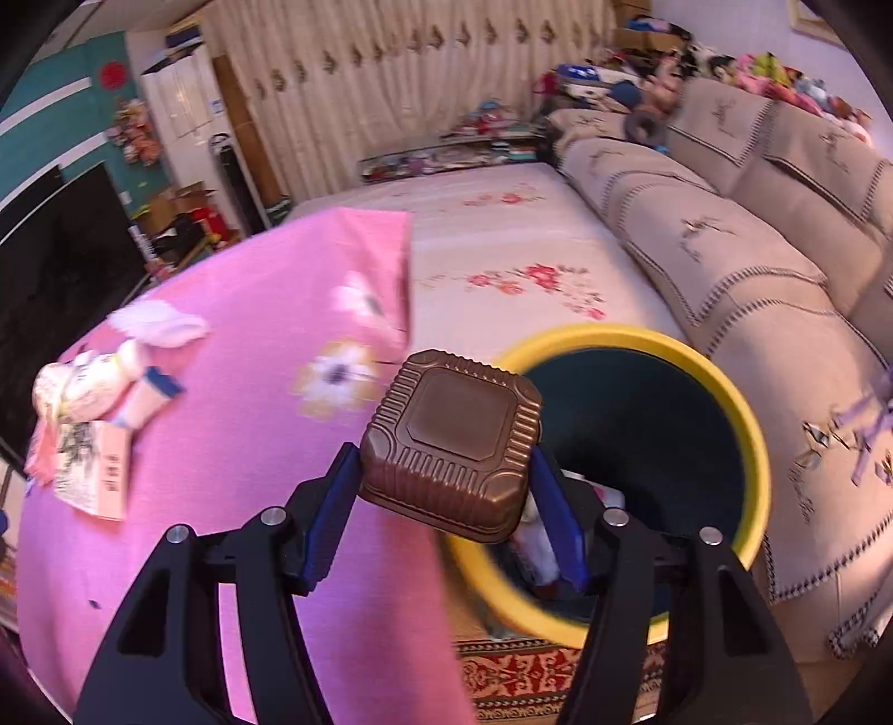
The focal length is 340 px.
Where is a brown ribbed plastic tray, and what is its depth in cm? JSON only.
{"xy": [452, 441], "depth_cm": 11.3}
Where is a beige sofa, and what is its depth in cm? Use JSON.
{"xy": [726, 251], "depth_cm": 60.0}
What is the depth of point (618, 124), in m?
1.318
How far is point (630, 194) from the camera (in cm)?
96.5
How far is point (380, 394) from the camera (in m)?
0.201
